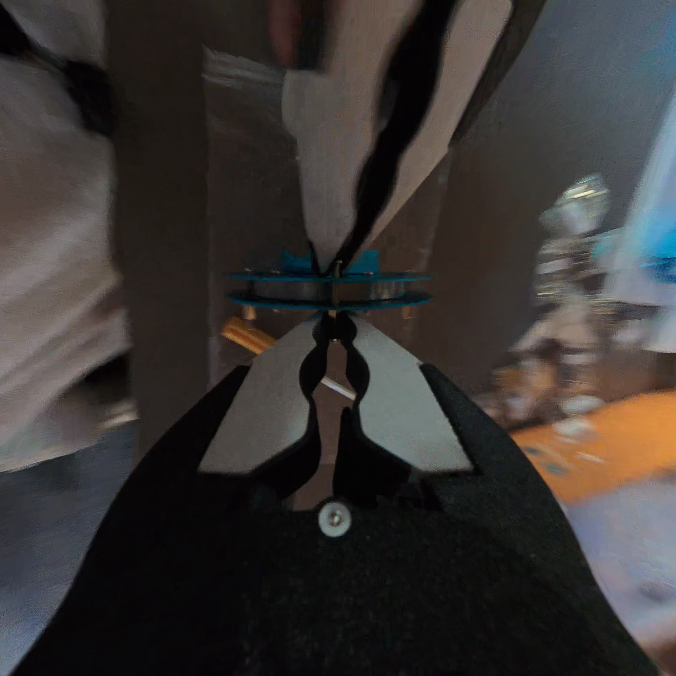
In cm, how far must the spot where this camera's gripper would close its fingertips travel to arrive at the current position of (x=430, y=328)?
14.5

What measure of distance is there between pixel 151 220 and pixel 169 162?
0.04 meters

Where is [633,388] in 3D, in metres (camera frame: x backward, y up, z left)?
(-0.350, -0.062, -0.365)

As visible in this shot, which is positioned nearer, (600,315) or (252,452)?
(252,452)

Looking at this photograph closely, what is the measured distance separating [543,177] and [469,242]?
3.27 inches

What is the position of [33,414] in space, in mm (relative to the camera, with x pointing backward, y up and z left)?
(-211, -57, 227)

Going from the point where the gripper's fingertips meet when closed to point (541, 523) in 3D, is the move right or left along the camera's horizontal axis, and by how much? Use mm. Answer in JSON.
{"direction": "right", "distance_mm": 40}

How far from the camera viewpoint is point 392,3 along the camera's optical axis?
73 millimetres

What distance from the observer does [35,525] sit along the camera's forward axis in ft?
3.46

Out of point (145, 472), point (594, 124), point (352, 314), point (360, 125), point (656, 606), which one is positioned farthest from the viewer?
point (656, 606)

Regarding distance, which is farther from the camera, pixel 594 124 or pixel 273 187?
pixel 594 124

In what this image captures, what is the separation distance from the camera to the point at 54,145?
0.492 ft

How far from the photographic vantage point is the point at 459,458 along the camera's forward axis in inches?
2.59

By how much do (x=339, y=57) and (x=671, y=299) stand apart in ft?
1.44

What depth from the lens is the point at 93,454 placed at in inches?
40.00

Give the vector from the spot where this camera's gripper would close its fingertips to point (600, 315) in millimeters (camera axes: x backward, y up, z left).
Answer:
(-149, 9, -280)

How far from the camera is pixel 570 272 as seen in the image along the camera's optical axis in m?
0.28

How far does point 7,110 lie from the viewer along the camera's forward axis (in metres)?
0.13

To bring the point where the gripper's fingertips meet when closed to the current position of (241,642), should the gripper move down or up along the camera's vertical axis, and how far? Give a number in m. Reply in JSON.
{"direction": "down", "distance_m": 0.057}

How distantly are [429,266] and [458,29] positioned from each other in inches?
6.76

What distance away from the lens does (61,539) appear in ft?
3.58

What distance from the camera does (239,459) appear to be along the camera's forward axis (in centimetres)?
6.6

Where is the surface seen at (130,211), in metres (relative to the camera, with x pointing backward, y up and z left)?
(-0.192, 0.086, 0.140)

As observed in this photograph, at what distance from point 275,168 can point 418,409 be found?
0.20 m

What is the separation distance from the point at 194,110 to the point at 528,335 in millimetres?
339

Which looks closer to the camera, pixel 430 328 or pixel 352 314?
pixel 352 314

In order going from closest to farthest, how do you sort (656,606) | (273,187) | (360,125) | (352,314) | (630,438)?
1. (360,125)
2. (352,314)
3. (273,187)
4. (630,438)
5. (656,606)
